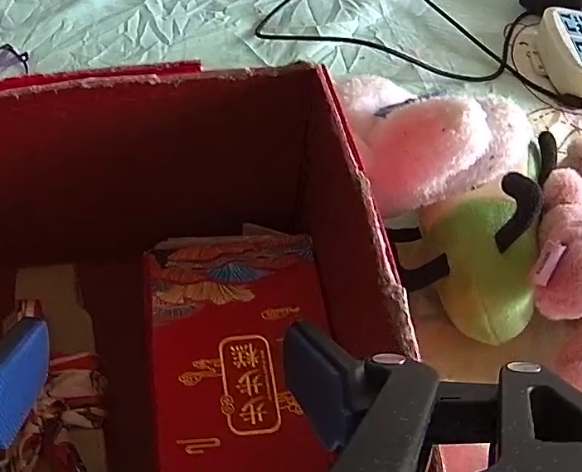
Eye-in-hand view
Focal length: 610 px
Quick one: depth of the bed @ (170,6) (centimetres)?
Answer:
Roughly 50.1 centimeters from the viewpoint.
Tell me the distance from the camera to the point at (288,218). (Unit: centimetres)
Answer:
I'd estimate 33.0 centimeters.
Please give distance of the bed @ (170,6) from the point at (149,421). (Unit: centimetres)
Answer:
Close to 36.8 centimeters.
